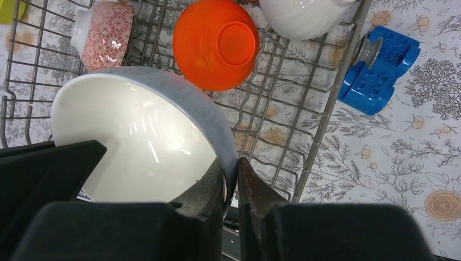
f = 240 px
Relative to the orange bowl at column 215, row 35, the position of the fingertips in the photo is lower.
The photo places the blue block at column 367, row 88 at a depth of 262 mm.
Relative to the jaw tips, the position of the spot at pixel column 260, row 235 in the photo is lower.
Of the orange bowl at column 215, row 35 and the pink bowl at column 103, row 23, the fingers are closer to the orange bowl.
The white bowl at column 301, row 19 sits 173 mm from the gripper's fingertips.
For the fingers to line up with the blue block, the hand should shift 151 mm to the right.
